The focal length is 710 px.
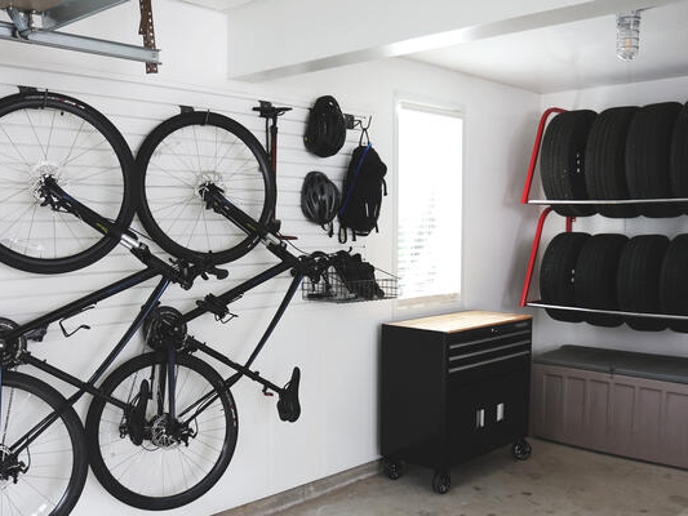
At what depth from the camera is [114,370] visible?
10.2ft

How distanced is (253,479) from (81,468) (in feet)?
3.44

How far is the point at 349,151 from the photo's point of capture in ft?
13.6

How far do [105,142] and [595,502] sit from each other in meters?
3.24

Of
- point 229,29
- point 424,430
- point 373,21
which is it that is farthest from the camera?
point 424,430

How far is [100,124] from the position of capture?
294 centimetres

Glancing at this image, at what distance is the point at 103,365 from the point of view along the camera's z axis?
290 cm

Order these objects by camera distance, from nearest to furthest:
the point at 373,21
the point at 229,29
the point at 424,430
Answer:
the point at 373,21 < the point at 229,29 < the point at 424,430

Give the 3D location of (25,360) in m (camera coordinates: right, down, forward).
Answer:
(-1.21, 0.39, 2.70)

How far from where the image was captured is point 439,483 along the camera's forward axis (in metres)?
4.11

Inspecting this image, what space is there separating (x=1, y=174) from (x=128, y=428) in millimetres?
1158

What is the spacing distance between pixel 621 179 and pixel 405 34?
2379 millimetres

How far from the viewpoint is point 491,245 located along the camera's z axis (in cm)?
526

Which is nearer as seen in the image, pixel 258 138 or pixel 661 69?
pixel 258 138

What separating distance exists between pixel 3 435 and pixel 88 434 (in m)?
0.35

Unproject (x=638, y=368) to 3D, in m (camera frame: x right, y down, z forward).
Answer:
(1.94, 0.73, 4.76)

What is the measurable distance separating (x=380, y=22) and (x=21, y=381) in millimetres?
1994

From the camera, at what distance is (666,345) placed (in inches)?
206

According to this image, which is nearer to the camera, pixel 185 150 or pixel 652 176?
pixel 185 150

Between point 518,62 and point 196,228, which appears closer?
point 196,228

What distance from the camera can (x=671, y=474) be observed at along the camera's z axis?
14.8 feet

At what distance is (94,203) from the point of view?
3.04 m

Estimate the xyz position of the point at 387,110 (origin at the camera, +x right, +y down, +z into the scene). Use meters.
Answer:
(0.27, -0.89, 4.33)
